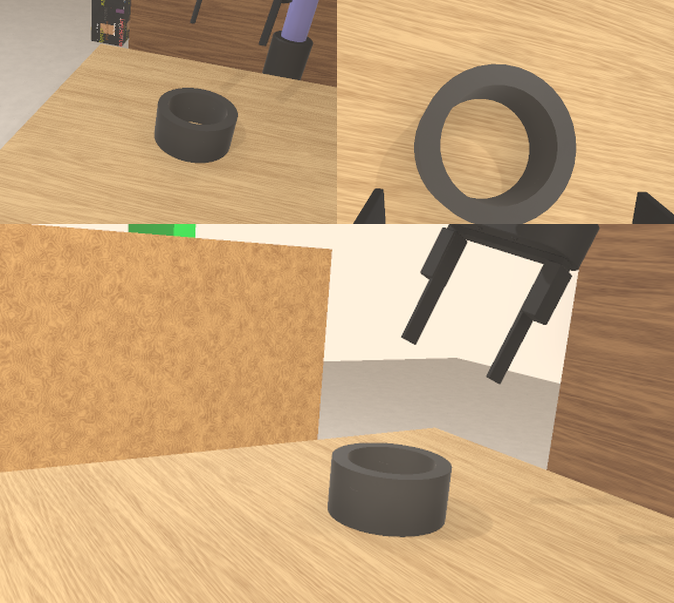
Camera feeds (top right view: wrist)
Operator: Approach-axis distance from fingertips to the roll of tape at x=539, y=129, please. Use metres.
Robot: Approx. 0.128 metres
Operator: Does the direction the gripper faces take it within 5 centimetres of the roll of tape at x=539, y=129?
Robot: Yes
